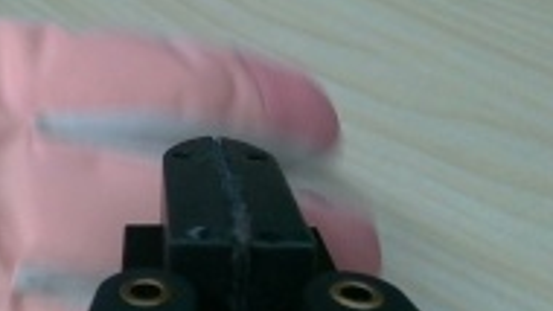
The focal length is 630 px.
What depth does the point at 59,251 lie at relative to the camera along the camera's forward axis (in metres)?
0.103

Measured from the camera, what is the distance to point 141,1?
26.5 cm

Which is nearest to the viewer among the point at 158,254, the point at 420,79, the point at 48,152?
the point at 158,254

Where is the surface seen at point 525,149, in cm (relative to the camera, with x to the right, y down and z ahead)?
(7.8, -0.2, 22.3)

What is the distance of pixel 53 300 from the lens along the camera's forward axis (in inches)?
3.93

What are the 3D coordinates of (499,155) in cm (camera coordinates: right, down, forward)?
(7.0, 0.0, 22.2)

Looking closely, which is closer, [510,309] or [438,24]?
[510,309]

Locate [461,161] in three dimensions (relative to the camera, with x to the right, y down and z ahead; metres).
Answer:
(0.058, 0.002, 0.220)

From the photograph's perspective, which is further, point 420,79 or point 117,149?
point 420,79

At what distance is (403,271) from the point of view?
195mm

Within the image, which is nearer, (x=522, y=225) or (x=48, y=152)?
(x=48, y=152)

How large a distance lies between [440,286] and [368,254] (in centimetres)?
5.1

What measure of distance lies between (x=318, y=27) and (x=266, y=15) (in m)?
0.022

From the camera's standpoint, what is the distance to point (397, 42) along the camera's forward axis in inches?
9.94

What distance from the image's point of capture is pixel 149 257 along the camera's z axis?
8.9 centimetres

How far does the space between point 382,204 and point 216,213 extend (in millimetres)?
130

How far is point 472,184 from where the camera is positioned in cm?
21.4

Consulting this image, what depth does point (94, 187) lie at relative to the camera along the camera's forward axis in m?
0.111

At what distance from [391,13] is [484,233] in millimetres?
100

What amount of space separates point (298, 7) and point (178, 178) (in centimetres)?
18.2

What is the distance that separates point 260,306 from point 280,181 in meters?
0.022

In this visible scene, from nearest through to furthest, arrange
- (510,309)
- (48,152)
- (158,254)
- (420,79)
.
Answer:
(158,254)
(48,152)
(510,309)
(420,79)

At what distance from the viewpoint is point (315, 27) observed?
25.6 cm
